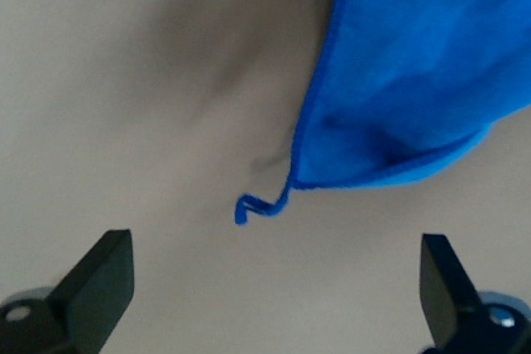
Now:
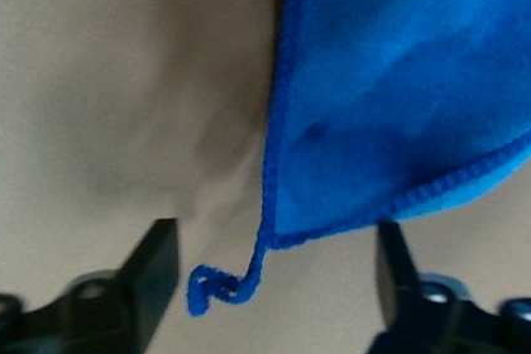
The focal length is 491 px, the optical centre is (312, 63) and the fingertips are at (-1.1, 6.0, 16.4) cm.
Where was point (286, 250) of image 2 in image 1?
[302, 191]
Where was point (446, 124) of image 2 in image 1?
[410, 128]
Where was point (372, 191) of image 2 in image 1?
[360, 166]
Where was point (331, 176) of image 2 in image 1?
[335, 153]
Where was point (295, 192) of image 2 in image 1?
[311, 159]
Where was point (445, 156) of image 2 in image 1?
[407, 148]
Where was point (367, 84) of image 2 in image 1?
[365, 97]
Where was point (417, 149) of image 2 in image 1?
[391, 143]
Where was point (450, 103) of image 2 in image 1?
[414, 115]
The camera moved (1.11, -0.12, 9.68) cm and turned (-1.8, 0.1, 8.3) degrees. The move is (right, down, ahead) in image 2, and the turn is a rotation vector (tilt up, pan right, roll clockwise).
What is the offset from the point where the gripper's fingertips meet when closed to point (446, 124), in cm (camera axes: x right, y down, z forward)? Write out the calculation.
Same point in image 1: (410, 128)
Lens distortion: small
With the camera's turn undone = (410, 128) rotated by (1.8, -0.1, -8.3) degrees = (416, 98)
Disparity in x = 416 - 446 = -30 px
Pixels from centre = 416 - 312 = 104 px
Depth = (focal length * move right - pixels from centre * move ahead) / disparity = (491 * 1.11 - 104 * 9.68) / (-30) = (545.01 - 1006.72) / (-30) = -461.71 / (-30) = 15.4 cm
Right of the camera = (x - centre x) * depth / focal length = (446 - 312) * 15.4 / 491 = 4.2 cm
Down from the camera = (y - centre y) * depth / focal length = (124 - 63) * 15.4 / 491 = 1.9 cm
Offset = (right, down, depth) - fingertips = (4.2, 1.9, 15.4) - (-1.1, 6.0, 16.4) = (5.3, -4.1, -1.0) cm
Would closing now pinch that exact spot? no
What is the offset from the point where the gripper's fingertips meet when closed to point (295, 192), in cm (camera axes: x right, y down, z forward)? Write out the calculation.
Same point in image 1: (311, 159)
Lens distortion: small
With the camera's turn undone = (311, 159) rotated by (1.8, -0.1, -8.3) degrees = (323, 142)
Disparity in y = 142 - 192 = -50 px
Pixels from centre = 142 - 63 = 79 px
Depth = (focal length * move down - pixels from centre * move ahead) / disparity = (491 * (-0.12) - 79 * 9.68) / (-50) = (-58.92 - 764.72) / (-50) = -823.64 / (-50) = 16.5 cm
Right of the camera = (x - centre x) * depth / focal length = (295 - 312) * 16.5 / 491 = -0.6 cm
Down from the camera = (y - centre y) * depth / focal length = (192 - 63) * 16.5 / 491 = 4.3 cm
Offset = (right, down, depth) - fingertips = (-0.6, 4.3, 16.5) - (-1.1, 6.0, 16.4) = (0.5, -1.7, 0.1) cm
Would closing now pinch that exact spot? maybe
